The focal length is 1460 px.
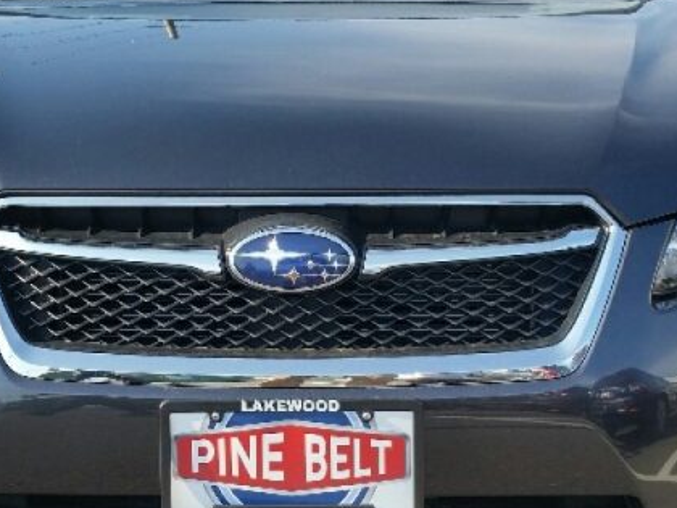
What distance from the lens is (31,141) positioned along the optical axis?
2.21m

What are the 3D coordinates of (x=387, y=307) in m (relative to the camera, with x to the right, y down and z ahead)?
(0.07, 0.08, 2.10)

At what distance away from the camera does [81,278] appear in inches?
82.3

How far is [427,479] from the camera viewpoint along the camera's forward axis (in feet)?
6.76

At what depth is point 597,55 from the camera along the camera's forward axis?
102 inches

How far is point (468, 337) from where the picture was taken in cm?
209

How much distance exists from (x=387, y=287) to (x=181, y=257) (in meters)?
0.30

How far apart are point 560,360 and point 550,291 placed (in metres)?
0.11

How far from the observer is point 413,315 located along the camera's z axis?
2.09 m

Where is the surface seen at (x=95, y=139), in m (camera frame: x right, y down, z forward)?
(-0.37, -0.17, 2.20)

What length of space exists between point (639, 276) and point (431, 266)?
30 cm

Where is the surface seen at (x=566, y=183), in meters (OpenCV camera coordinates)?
(0.33, -0.10, 2.14)

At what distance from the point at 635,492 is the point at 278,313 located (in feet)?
1.87

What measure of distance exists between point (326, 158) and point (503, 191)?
0.87ft

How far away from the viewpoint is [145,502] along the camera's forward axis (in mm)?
2112

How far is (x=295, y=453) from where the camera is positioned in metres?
2.05

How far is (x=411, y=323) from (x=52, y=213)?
1.79ft

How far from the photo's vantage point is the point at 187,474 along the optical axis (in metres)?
2.05
